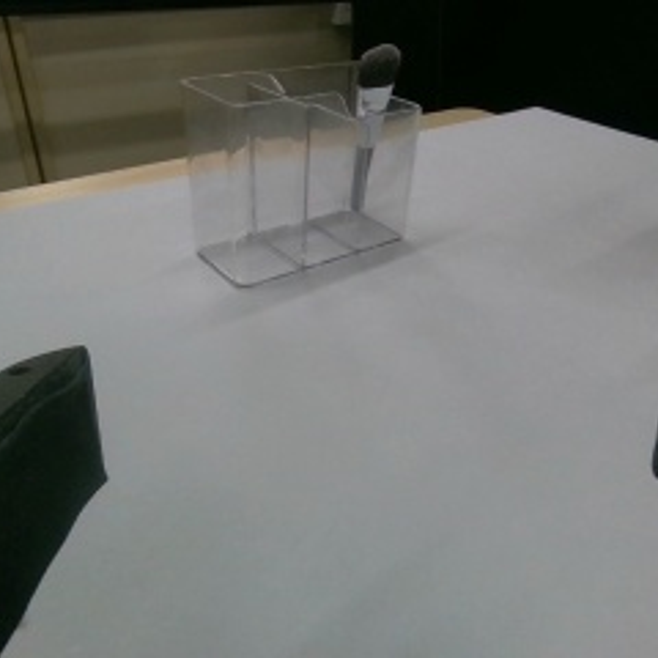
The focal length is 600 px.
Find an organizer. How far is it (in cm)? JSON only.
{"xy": [305, 171], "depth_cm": 31.5}
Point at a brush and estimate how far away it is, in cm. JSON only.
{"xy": [368, 102], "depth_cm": 32.1}
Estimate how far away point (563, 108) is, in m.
1.20
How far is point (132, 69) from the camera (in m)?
1.46
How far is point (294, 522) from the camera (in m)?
0.20
